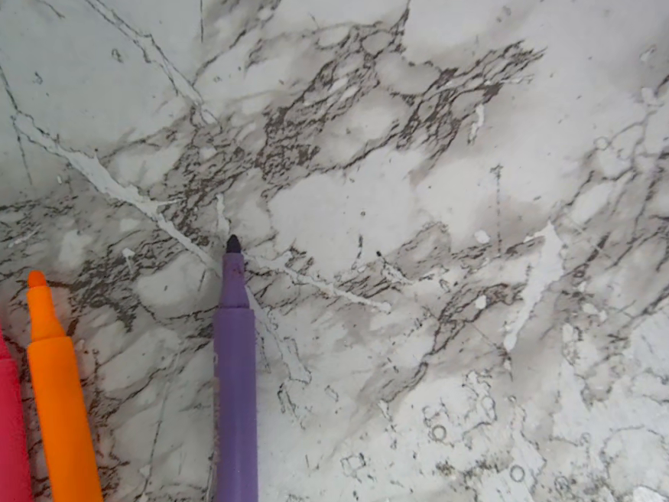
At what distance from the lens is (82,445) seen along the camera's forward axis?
18.1cm

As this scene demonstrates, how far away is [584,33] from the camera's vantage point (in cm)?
20.9

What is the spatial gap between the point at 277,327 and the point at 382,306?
40 millimetres

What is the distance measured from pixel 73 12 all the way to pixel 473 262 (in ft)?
0.626

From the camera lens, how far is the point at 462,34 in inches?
8.29

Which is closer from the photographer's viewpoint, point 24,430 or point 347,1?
point 24,430

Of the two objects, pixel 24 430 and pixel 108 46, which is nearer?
pixel 24 430

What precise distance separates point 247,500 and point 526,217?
141 millimetres

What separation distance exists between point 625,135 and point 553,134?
0.090 feet

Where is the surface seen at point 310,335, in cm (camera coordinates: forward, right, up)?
(19.4, -0.9, -3.0)

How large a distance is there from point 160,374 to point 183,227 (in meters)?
0.053

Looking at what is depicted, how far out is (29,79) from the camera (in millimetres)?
212

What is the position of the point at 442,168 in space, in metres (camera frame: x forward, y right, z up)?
(0.202, 0.043, 0.030)

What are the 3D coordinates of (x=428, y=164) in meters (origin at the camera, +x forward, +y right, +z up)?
(0.203, 0.037, 0.031)

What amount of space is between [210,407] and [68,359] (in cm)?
5.4

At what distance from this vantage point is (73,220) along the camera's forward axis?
0.666 feet

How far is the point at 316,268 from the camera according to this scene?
0.198 m

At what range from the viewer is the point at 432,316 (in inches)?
7.64

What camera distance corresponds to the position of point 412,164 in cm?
20.3

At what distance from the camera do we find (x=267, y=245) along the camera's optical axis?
20.0 cm
